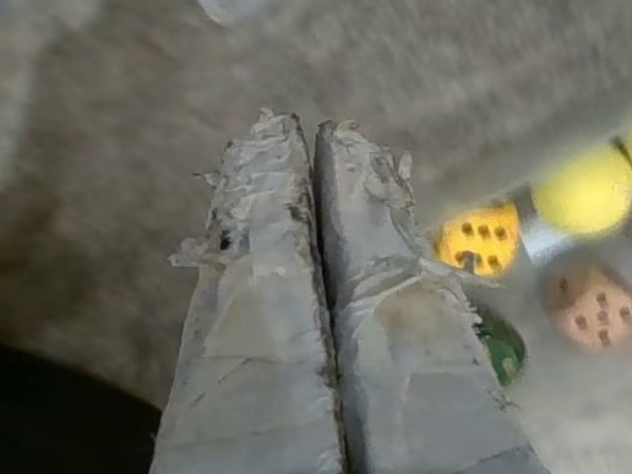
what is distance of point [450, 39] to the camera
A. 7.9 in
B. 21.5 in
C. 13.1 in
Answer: B. 21.5 in
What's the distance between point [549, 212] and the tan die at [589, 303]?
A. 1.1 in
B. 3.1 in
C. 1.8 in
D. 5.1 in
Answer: B. 3.1 in
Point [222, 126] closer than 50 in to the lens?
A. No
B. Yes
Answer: B. Yes
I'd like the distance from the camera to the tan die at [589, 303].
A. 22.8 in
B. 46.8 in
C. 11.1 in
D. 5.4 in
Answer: A. 22.8 in
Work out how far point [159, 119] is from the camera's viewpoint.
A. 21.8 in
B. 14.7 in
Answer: A. 21.8 in
